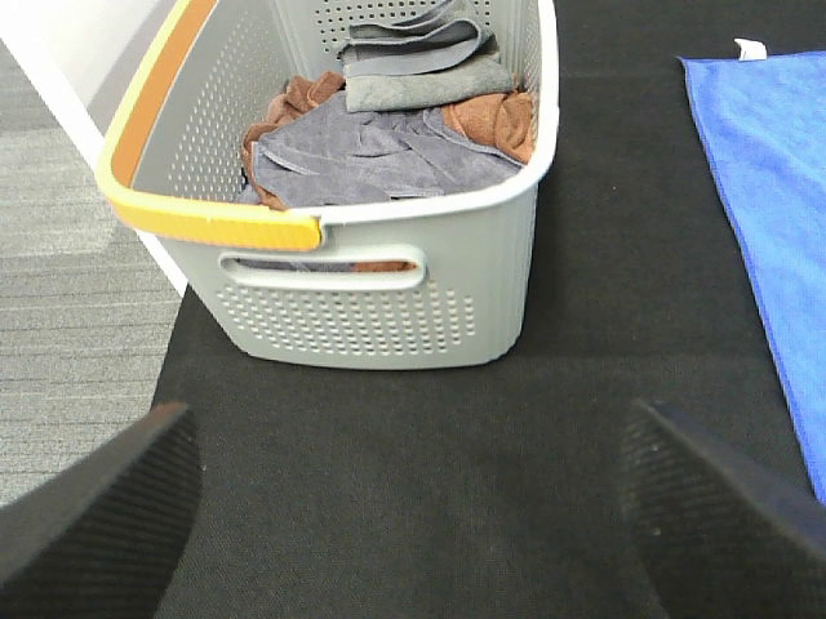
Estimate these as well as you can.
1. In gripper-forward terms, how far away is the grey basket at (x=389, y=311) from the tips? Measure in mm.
around 268 millimeters
